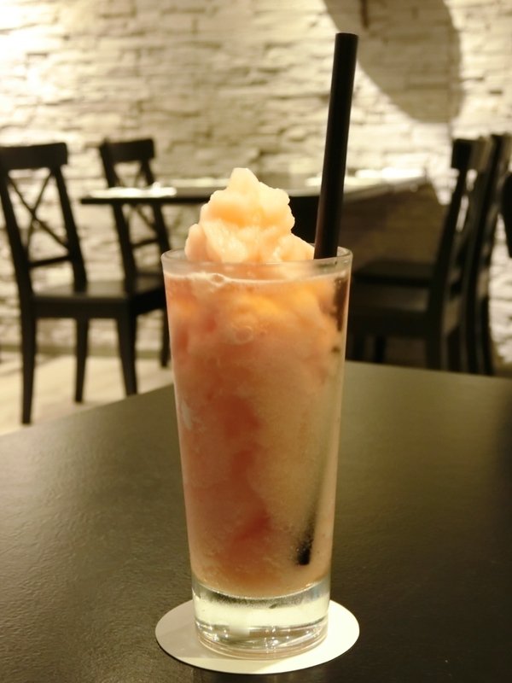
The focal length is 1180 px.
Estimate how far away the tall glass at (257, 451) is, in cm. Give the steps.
Edge pixels: (257, 265), (257, 656)
Physical span ≈ 17.3 cm
Apparent span = 656 - 265 = 391 px
Depth = focal length × physical span / apparent span = 1180 × 17.3 / 391 = 52.2 cm
